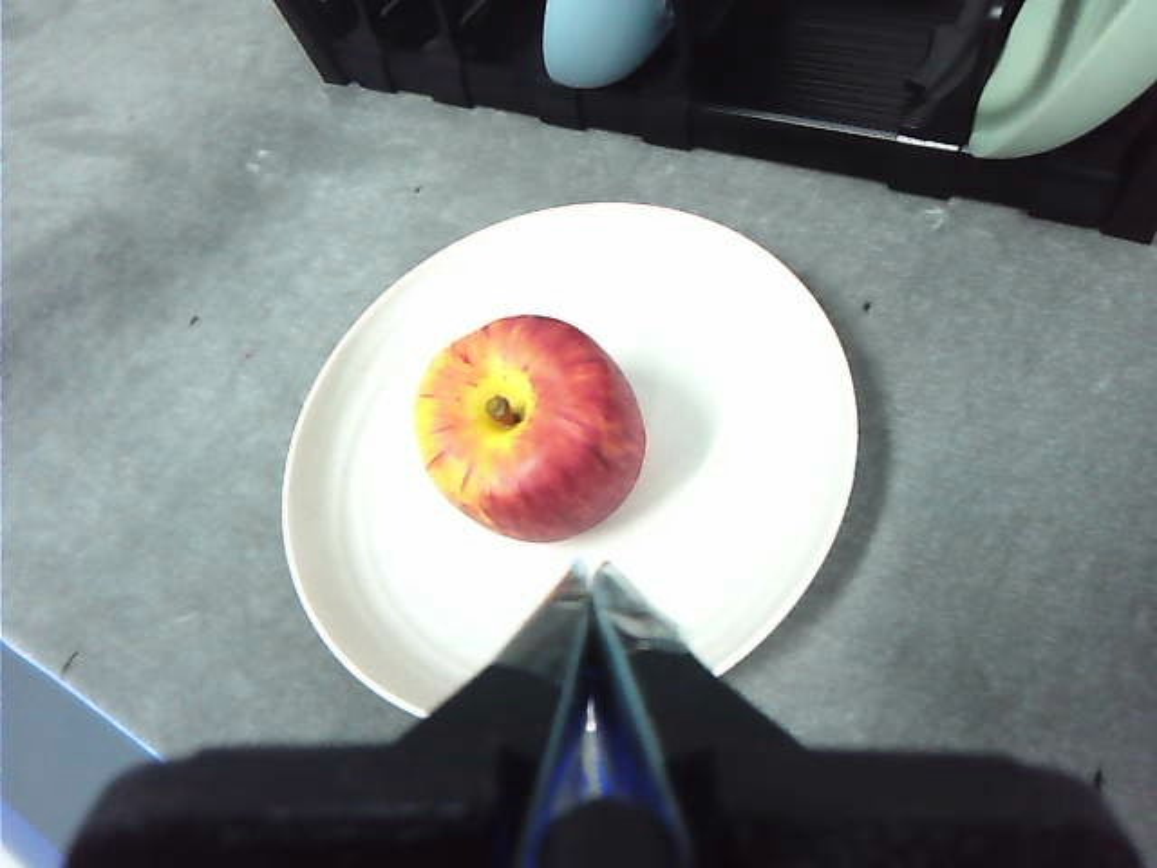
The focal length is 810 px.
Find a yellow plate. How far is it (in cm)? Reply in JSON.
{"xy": [760, 434], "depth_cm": 27.8}
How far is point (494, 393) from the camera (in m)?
0.245
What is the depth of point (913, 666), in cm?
24.1
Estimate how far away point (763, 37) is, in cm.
37.0
